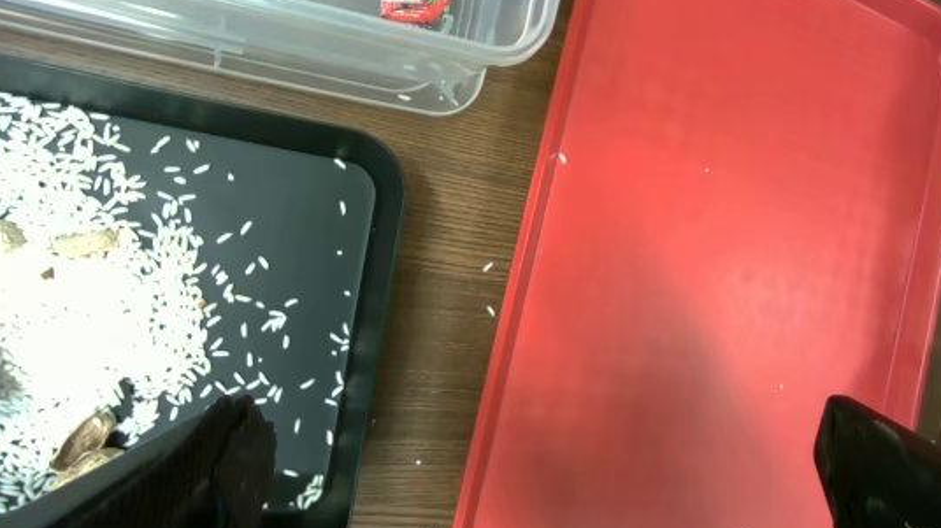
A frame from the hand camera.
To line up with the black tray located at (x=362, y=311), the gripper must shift left.
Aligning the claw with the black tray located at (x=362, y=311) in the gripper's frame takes 8.5 cm left and 8.2 cm down.
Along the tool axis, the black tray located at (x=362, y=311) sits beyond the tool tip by 15.2 cm.
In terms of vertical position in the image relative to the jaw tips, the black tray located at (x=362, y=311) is further up.
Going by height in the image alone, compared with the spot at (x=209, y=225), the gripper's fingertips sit lower.
